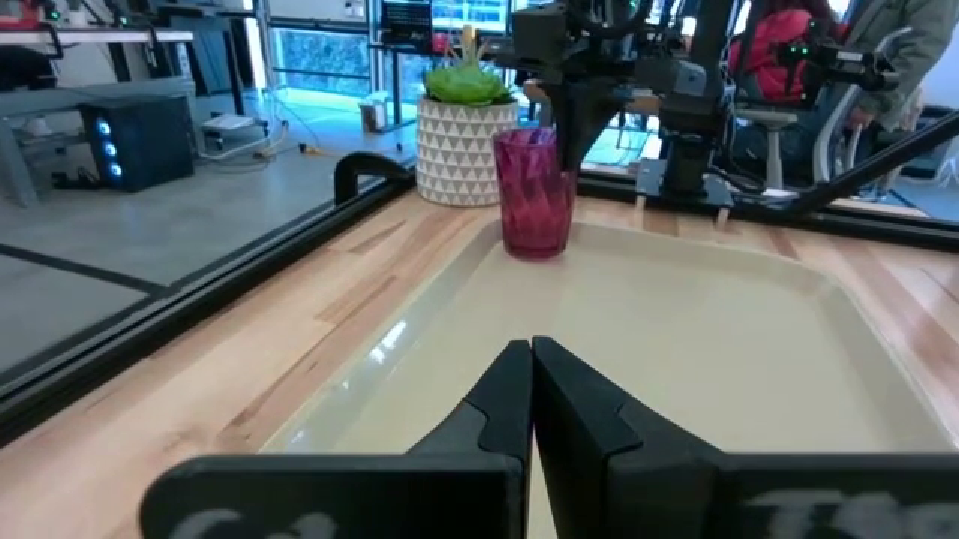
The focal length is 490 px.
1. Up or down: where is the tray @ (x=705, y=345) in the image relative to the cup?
down
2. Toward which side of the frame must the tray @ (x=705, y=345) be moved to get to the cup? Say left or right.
left
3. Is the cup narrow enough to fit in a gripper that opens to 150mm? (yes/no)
yes
